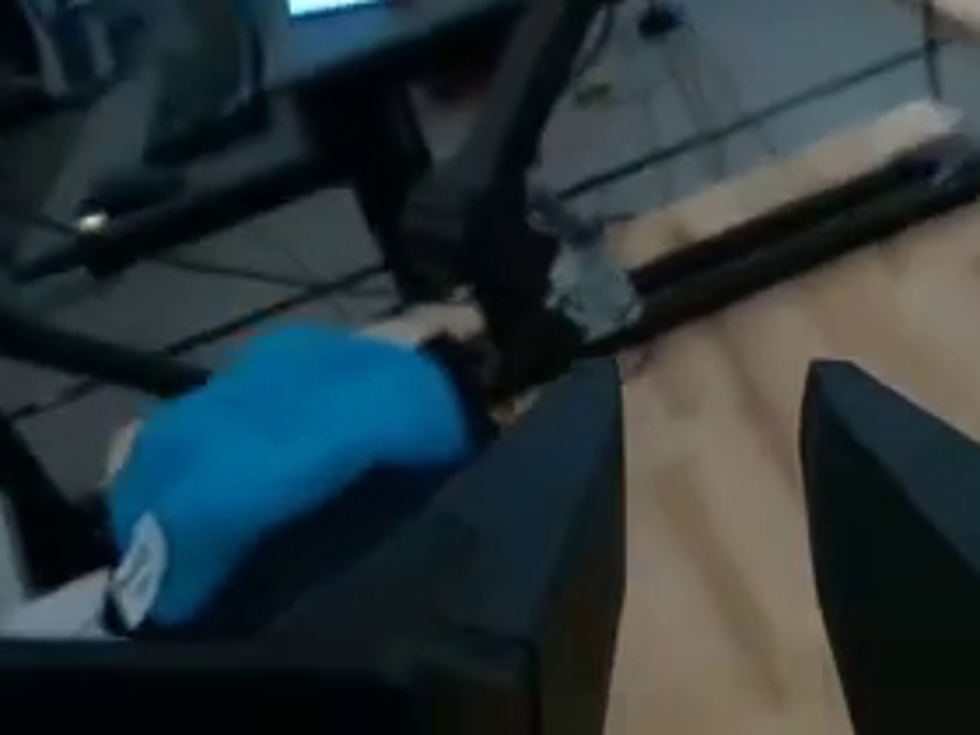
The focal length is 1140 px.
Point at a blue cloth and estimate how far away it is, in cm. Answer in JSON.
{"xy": [330, 400], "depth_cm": 57.7}
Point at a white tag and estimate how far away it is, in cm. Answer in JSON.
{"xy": [134, 586], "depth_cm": 54.7}
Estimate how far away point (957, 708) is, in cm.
7.0
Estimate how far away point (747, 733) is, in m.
0.527
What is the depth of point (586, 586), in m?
0.077
